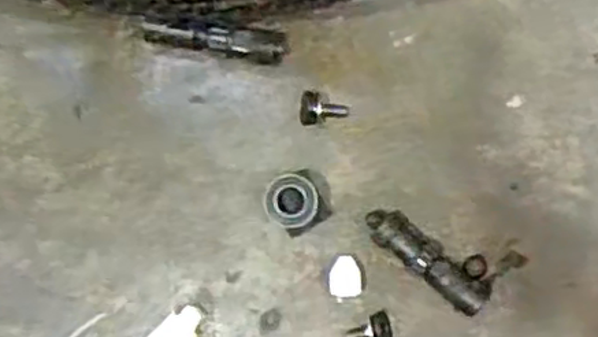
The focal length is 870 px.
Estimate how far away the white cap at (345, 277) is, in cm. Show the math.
Edge pixels: (345, 254), (345, 298)
True span ~ 2.6 cm
Span in pixels = 298 - 254 = 44 px
Distance from the camera = focal length * true span / span in pixels = 870 * 2.6 / 44 = 51.4 cm
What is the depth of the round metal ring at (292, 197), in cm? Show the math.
Edge pixels: (292, 172), (292, 230)
True span ~ 3.5 cm
Span in pixels = 230 - 172 = 58 px
Distance from the camera = focal length * true span / span in pixels = 870 * 3.5 / 58 = 52.5 cm
